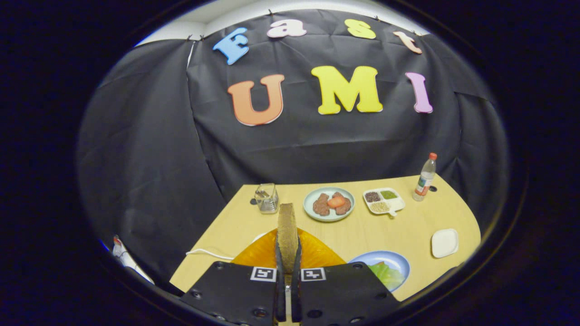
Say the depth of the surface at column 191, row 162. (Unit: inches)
27.7 inches.
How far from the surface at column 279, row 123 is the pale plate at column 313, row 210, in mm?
513 millimeters.
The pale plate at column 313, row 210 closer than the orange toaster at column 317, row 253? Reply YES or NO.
NO.
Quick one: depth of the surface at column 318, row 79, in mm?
602 millimeters.
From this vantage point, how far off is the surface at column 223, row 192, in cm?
93.7 centimeters.
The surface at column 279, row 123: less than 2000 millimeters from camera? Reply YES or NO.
YES.
